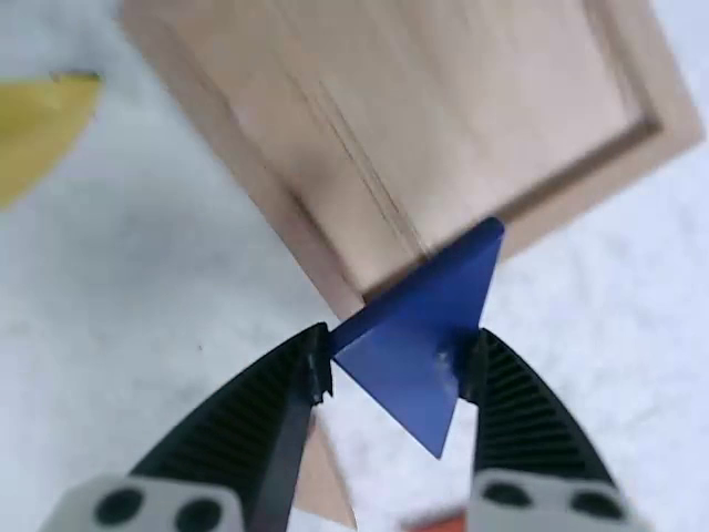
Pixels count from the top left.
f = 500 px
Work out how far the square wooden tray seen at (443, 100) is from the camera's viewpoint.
5.6 inches from the camera.
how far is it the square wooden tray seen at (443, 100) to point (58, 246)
Roughly 5.0 inches.
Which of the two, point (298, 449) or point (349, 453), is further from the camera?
Point (349, 453).
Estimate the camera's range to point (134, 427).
Somewhere near 7.4 inches.
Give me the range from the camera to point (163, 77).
It's 5.3 inches away.
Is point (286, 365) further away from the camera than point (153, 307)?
No
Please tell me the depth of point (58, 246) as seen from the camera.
Point (58, 246) sits about 6.3 inches away.
